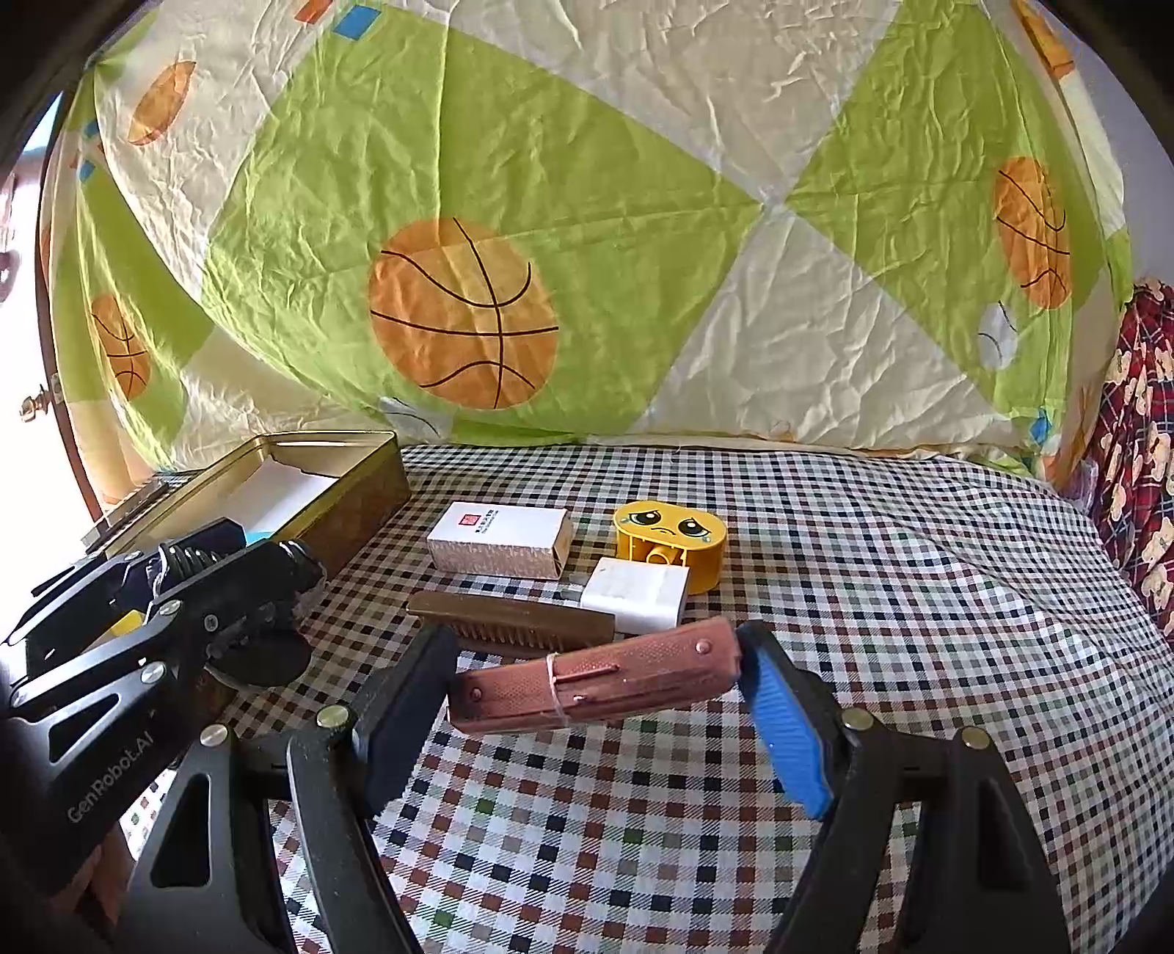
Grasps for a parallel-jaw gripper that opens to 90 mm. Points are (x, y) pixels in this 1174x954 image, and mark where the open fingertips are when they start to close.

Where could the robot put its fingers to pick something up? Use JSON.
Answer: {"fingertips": [[428, 558], [570, 575]]}

